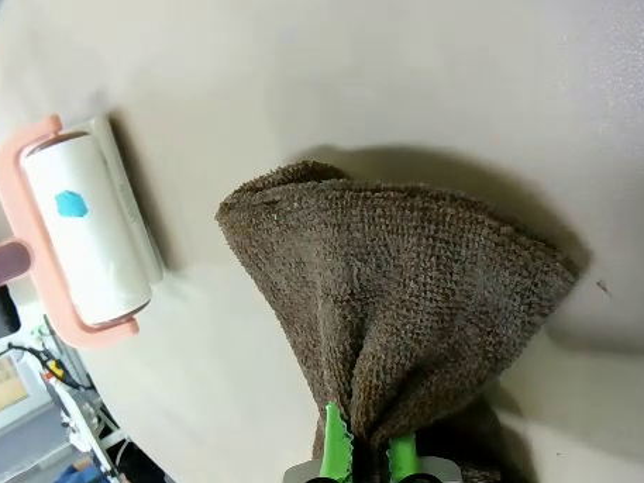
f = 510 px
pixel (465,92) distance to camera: 12cm
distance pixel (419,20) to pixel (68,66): 26cm
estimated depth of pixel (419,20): 12cm
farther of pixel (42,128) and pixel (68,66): Pixel (68,66)
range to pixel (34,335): 174cm
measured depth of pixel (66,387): 189cm
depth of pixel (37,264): 26cm
